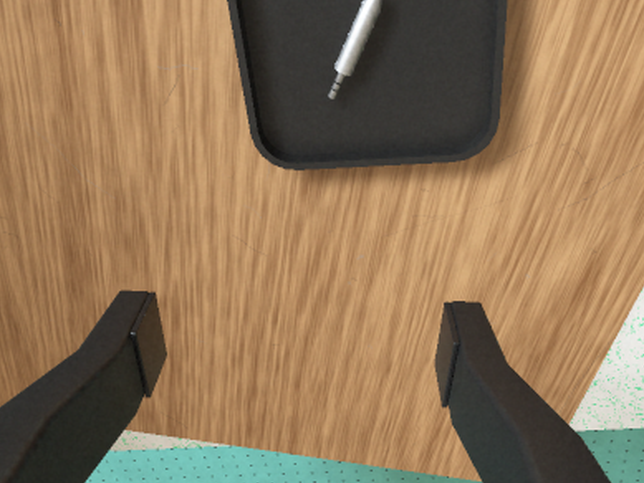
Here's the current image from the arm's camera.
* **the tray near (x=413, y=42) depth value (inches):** 10
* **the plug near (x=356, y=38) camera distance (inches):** 10
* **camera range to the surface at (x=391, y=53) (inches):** 10
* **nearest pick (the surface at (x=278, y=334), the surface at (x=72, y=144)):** surface at (x=72, y=144)
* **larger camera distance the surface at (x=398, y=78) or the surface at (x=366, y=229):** surface at (x=366, y=229)
